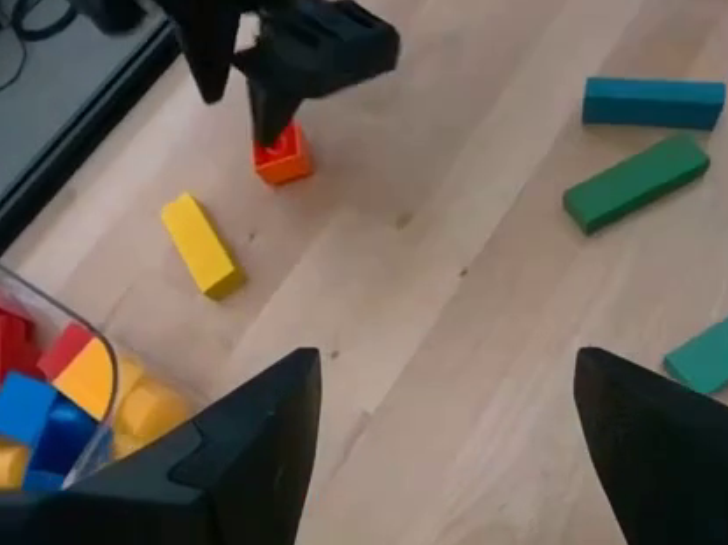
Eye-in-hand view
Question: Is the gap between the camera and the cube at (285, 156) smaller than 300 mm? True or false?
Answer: False.

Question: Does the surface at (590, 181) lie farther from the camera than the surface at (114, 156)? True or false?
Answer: False.

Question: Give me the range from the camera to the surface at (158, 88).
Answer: 452 mm.

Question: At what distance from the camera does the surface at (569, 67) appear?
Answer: 354 mm.

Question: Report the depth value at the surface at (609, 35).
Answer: 355 mm.

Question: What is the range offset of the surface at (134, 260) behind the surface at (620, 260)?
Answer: 93 mm.

